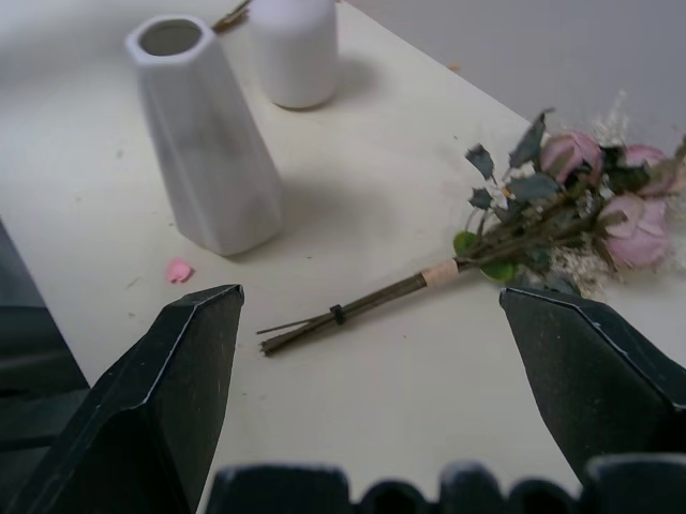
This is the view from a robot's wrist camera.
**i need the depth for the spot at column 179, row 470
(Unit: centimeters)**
6.3 cm or so.

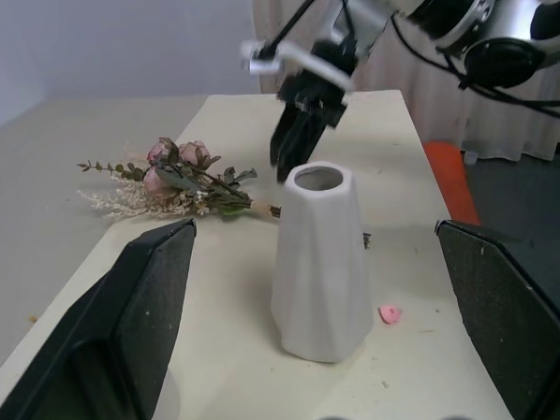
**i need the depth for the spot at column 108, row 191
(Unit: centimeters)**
47.7 cm or so.

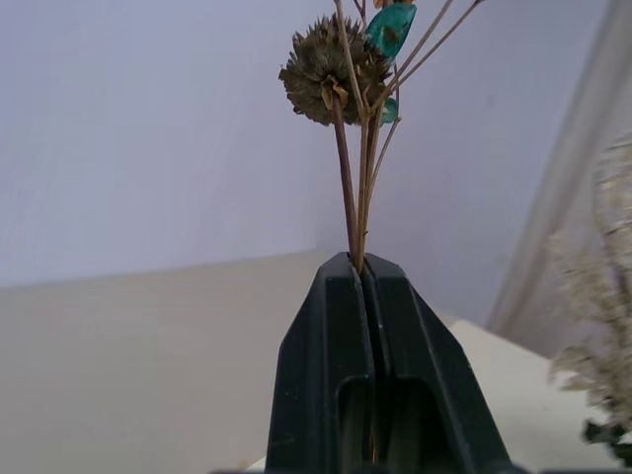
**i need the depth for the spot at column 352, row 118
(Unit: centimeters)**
10.3 cm or so.

